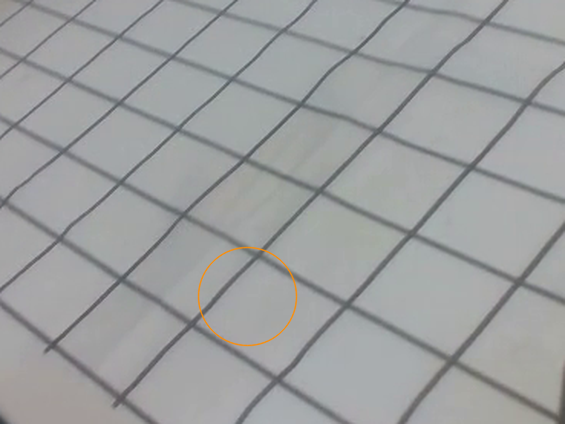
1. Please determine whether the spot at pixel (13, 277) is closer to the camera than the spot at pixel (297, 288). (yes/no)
No
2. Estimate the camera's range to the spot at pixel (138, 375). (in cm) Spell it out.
Thirty-five centimetres
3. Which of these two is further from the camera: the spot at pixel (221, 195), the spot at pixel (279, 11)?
The spot at pixel (279, 11)
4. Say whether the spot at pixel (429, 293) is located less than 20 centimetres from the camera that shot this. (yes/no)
No
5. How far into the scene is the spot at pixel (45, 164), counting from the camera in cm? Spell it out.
Forty-six centimetres
